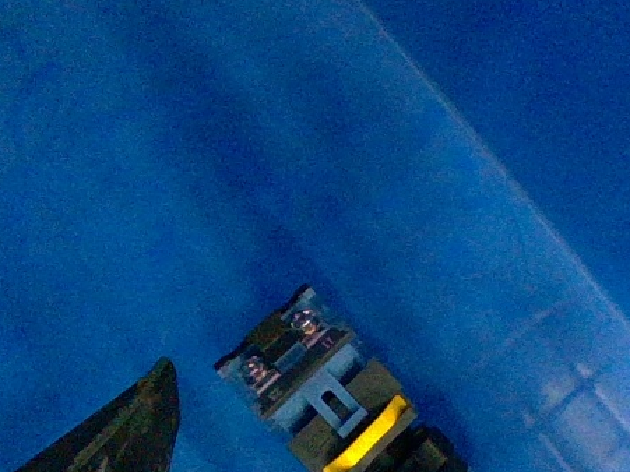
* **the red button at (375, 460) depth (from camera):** 13.8 cm
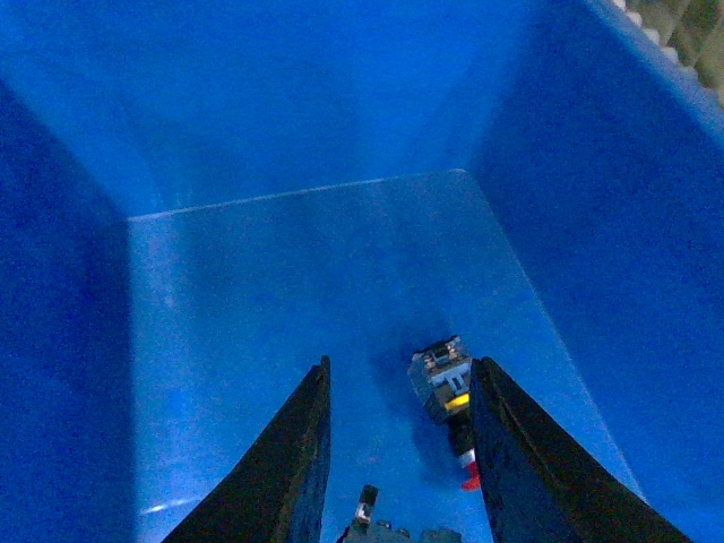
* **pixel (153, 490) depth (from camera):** 24.0 cm
